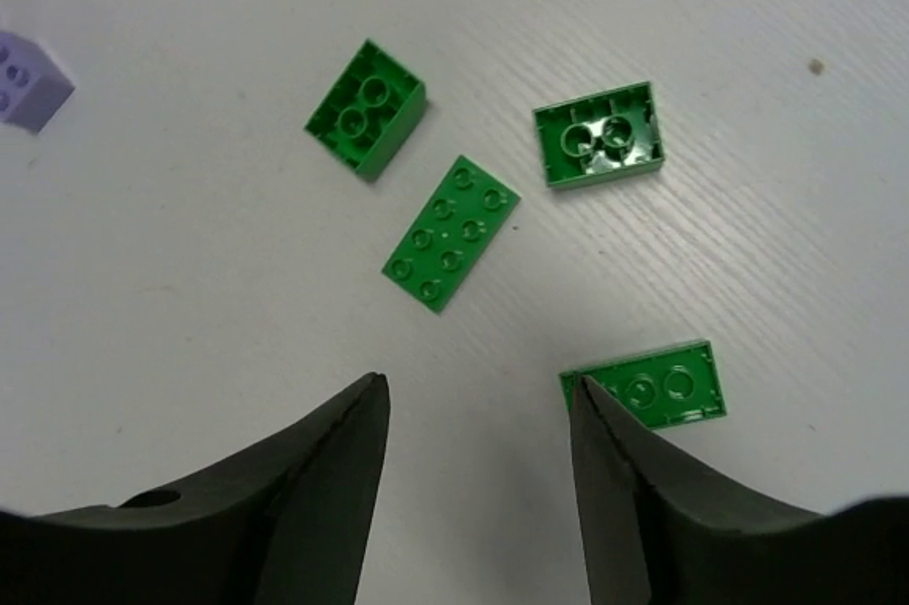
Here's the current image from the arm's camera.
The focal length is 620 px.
[request] If this photo were rotated 90 degrees clockwise, would the green brick located at column 601, row 137 end up below or above the green lego located at column 375, row 101?
[reply] below
[request] If you edit the photo so the green brick located at column 601, row 137 and the green lego located at column 375, row 101 trade places, would the green brick located at column 601, row 137 then be on the left or right of the green lego located at column 375, row 101?
[reply] left
